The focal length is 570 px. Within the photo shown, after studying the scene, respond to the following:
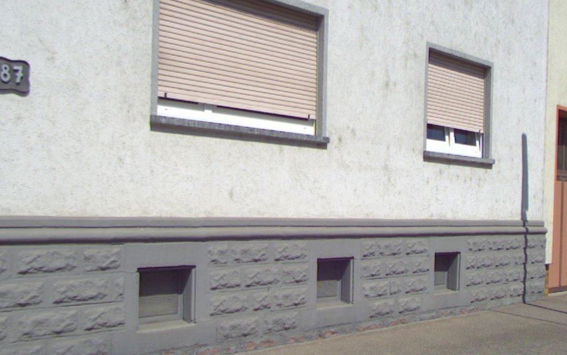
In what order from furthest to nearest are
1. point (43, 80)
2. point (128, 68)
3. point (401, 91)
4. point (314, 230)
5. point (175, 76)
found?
point (401, 91), point (314, 230), point (175, 76), point (128, 68), point (43, 80)

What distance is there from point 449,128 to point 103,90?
5.00 m

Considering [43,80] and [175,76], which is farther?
[175,76]

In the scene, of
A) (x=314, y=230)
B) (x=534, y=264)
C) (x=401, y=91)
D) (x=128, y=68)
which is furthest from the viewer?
(x=534, y=264)

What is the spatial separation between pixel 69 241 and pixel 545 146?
773cm

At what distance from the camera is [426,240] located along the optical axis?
7252 mm

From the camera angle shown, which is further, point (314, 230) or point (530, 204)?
point (530, 204)

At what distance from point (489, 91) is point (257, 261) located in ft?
15.7

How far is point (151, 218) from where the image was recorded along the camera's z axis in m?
4.98

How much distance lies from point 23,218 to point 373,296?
13.0ft

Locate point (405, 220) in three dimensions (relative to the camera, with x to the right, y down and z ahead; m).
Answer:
(1.53, 0.52, 7.08)

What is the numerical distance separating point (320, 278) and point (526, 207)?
4.39 metres

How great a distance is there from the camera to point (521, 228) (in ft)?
28.4

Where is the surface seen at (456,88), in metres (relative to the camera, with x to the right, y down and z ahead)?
(2.43, -1.19, 8.02)

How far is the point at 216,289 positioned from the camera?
5.31 metres

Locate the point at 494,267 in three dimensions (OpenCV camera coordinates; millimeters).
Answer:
(3082, 1267, 8218)

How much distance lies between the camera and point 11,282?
422 centimetres

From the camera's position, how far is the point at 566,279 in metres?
10.3

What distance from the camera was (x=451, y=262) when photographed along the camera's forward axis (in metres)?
7.85

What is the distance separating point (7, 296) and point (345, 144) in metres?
3.84

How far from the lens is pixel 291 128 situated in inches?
246

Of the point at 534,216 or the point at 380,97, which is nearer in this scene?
the point at 380,97

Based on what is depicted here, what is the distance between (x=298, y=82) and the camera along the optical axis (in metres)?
6.27
